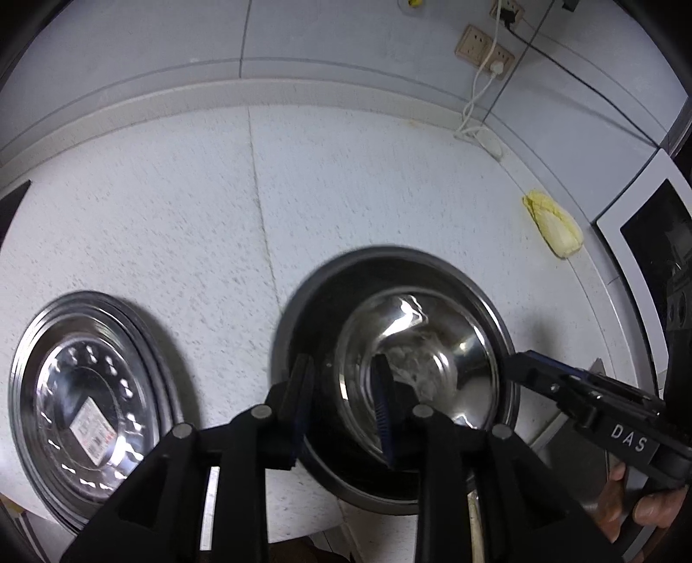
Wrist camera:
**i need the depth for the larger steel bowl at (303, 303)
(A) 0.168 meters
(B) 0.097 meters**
(A) 0.168 meters

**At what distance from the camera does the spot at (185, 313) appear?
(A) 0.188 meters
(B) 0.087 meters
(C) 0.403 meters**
(A) 0.188 meters

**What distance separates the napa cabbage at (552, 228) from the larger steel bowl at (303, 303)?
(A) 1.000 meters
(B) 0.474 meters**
(B) 0.474 meters

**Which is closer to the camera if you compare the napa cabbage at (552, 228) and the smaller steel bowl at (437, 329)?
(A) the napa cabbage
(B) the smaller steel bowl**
(B) the smaller steel bowl

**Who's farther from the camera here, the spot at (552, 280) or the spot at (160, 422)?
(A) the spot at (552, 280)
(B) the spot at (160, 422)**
(A) the spot at (552, 280)

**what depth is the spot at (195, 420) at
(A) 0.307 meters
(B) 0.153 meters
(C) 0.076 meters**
(B) 0.153 meters

